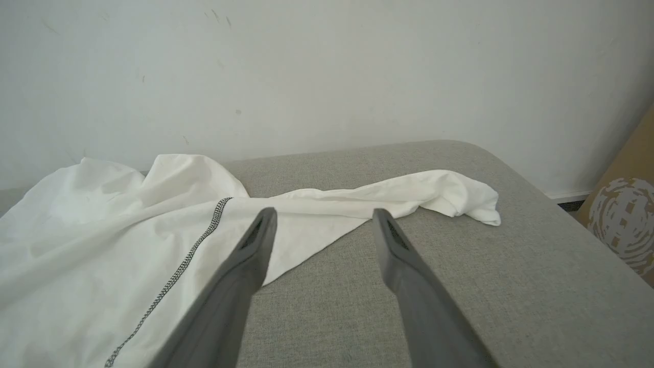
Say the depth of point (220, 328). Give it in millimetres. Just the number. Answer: 64
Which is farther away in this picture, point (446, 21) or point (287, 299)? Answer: point (446, 21)
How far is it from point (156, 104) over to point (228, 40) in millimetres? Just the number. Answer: 190
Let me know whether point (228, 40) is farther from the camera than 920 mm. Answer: no
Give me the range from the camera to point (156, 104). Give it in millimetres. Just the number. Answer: 472
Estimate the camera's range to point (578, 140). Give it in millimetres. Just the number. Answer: 575
